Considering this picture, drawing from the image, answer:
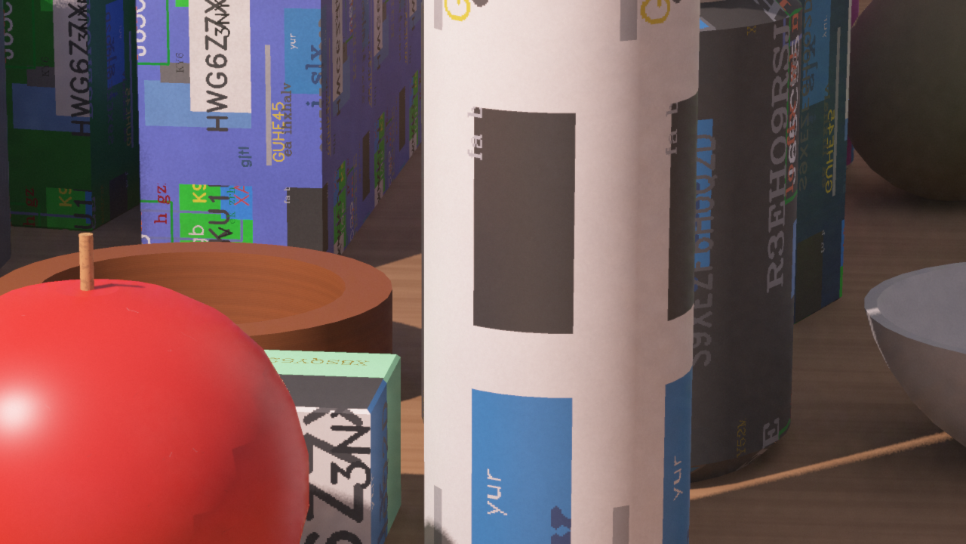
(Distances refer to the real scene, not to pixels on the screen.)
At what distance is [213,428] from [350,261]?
0.834 feet

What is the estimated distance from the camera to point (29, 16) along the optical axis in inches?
36.40

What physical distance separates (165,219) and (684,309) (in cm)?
30.0

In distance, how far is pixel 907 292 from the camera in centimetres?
74.1

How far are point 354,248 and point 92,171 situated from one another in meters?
0.084

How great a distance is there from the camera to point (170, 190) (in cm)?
87.4

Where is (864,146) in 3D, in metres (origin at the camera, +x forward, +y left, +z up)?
(0.968, -0.118, 0.039)

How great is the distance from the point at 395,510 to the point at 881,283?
13.9 cm

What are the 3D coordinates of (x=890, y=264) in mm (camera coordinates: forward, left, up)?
(900, -117, 2)

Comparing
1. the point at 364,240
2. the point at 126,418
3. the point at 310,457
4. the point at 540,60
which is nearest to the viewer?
the point at 126,418

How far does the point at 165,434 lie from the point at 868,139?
1.513 feet

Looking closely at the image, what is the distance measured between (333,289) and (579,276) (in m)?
0.208

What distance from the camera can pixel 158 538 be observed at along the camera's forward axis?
0.540 metres

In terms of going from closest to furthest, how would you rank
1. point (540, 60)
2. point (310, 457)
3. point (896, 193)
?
point (540, 60) < point (310, 457) < point (896, 193)

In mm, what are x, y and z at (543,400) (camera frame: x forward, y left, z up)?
(594, -12, -24)

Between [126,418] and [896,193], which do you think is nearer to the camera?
[126,418]

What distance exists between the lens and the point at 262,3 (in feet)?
2.817

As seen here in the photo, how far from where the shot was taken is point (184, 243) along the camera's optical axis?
0.817 meters

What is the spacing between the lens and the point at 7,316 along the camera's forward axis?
1.827 feet

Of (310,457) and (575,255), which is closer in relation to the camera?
(575,255)

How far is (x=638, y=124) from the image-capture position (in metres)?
0.585

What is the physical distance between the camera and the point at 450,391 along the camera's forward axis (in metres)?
0.605
